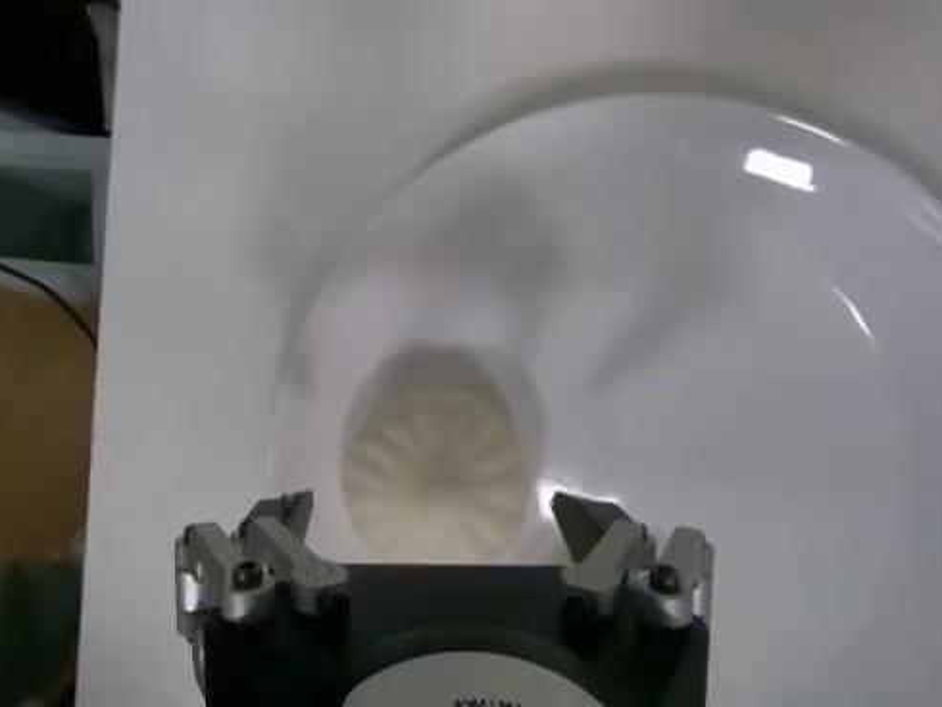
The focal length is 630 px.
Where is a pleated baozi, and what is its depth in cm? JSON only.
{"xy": [441, 460], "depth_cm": 23.7}
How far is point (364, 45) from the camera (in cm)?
28.2
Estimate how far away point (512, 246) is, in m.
0.266
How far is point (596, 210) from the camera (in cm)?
25.9
